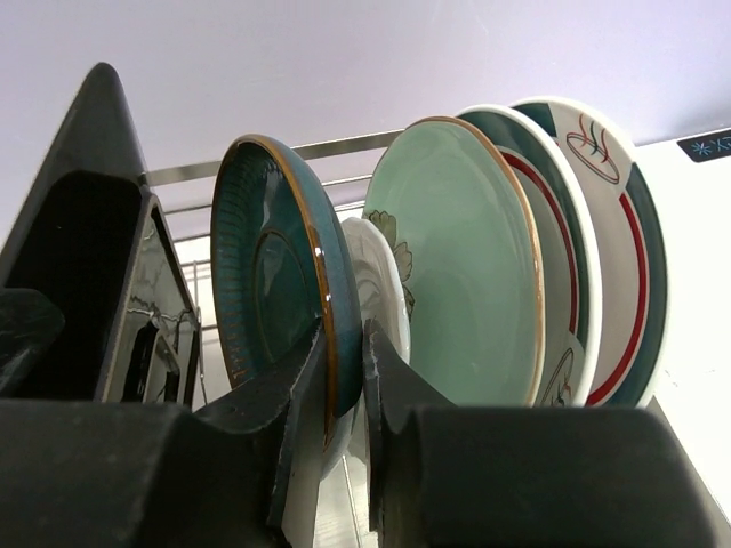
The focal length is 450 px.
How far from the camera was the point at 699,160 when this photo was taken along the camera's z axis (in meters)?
0.462

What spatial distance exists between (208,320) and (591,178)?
0.295 metres

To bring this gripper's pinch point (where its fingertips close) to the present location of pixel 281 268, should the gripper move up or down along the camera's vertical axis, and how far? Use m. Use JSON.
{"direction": "up", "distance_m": 0.022}

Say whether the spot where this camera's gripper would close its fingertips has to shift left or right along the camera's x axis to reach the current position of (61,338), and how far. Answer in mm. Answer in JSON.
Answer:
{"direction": "left", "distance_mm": 83}

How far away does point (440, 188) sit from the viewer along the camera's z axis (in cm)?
24.0

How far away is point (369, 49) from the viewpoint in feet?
1.048

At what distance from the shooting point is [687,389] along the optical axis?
33.8cm

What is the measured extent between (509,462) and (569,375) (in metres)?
0.160

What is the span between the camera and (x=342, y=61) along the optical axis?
32.2 centimetres

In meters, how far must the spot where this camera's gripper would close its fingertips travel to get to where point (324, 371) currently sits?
0.034

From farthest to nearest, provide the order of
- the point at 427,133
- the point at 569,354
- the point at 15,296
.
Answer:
1. the point at 427,133
2. the point at 569,354
3. the point at 15,296

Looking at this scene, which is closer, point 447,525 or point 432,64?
point 447,525

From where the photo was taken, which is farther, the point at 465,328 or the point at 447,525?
the point at 465,328

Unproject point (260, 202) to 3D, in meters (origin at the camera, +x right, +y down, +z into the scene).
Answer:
(-0.046, -0.035, 0.197)

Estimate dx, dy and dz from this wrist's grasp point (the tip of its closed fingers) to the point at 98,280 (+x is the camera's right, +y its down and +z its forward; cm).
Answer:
(-8.5, -1.7, 0.2)

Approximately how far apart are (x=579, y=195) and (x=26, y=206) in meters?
0.185

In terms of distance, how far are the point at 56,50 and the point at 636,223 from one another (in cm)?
32.8

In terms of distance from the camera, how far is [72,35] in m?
0.259

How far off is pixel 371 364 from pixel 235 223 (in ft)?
0.449

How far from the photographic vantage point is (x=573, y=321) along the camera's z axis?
0.575 feet

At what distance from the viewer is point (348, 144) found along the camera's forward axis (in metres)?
0.321

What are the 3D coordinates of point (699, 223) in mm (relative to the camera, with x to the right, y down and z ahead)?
(317, -55, 421)

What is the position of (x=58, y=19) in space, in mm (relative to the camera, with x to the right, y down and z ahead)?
(-174, -148, 250)

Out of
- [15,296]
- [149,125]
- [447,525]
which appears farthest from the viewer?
[149,125]

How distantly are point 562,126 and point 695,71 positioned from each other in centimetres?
30.9

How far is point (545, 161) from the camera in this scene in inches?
7.36

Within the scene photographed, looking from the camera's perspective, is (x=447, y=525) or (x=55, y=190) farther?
(x=55, y=190)
